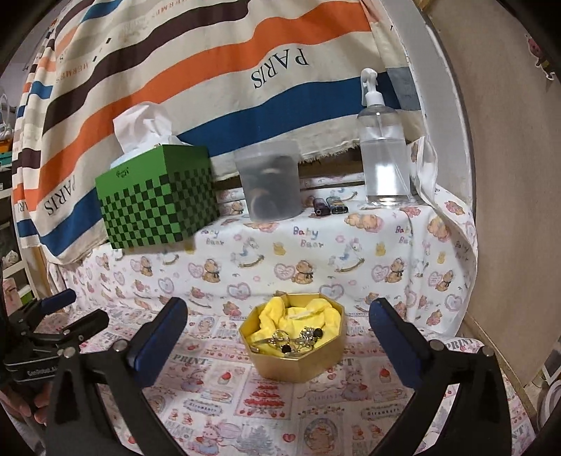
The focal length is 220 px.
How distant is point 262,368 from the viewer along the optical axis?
0.193 meters

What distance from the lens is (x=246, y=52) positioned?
0.890 feet

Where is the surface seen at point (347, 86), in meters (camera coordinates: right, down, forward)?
(0.109, -0.238, 0.268)

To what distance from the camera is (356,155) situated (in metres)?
0.406

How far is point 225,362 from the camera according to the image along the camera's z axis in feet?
0.736

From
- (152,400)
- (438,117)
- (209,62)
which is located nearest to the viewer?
(152,400)

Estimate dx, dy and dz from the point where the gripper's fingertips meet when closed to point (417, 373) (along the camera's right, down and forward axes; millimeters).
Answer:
(48, 12, -76)

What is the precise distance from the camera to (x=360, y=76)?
0.840 feet

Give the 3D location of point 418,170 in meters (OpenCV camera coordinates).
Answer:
(0.188, -0.089, 0.236)

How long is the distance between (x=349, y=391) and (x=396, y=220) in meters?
0.203

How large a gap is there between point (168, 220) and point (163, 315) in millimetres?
212

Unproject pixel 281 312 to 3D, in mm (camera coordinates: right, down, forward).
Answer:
(4, 100, 271)

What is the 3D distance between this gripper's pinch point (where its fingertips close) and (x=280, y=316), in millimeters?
157

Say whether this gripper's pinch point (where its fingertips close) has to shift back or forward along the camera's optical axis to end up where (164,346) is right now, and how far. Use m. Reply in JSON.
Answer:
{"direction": "back", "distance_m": 0.057}

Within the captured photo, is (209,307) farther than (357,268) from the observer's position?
Yes

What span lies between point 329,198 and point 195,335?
0.299m

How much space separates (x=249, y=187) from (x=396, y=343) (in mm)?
254

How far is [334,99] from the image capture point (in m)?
0.271

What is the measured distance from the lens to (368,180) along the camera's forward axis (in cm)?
28.9

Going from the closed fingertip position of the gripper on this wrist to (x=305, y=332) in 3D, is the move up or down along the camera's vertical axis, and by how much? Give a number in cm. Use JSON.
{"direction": "down", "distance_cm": 7.3}

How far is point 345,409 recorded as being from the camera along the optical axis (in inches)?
5.46

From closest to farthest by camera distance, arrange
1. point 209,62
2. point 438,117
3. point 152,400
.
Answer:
1. point 152,400
2. point 438,117
3. point 209,62

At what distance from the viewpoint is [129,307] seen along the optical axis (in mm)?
369

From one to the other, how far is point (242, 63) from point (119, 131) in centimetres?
25.9

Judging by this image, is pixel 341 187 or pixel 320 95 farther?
pixel 341 187

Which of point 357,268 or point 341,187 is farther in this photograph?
point 341,187

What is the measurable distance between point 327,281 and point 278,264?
0.228 ft
